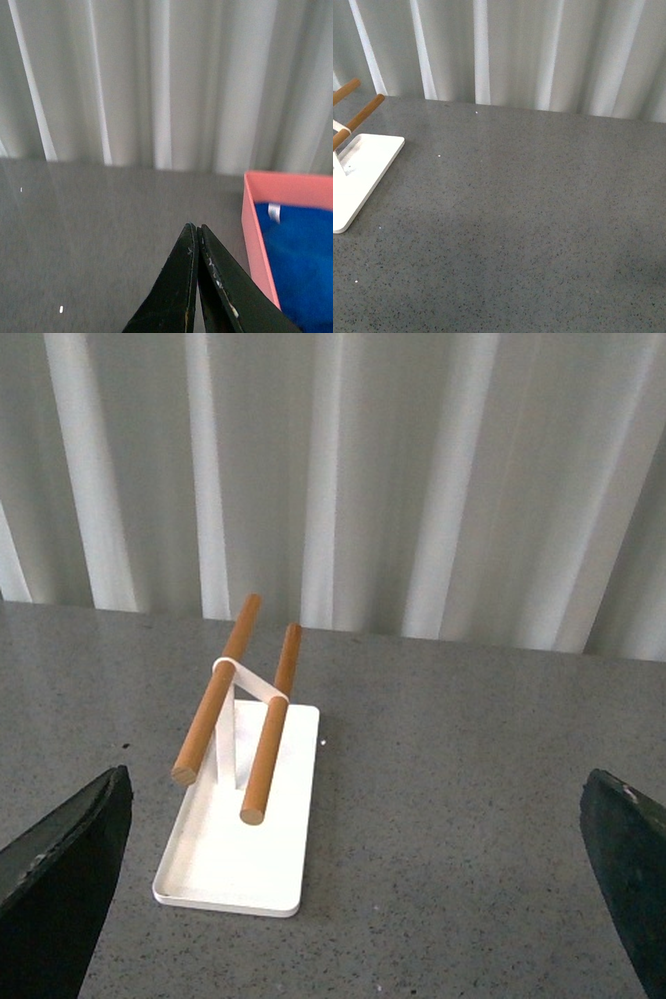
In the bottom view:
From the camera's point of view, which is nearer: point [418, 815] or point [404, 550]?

Point [418, 815].

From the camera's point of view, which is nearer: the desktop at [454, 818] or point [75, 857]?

Point [75, 857].

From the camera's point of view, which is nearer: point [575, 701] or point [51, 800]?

Point [51, 800].

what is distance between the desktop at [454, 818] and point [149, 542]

52.5 centimetres.

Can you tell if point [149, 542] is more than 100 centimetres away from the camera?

No.

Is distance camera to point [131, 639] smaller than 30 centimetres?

No.

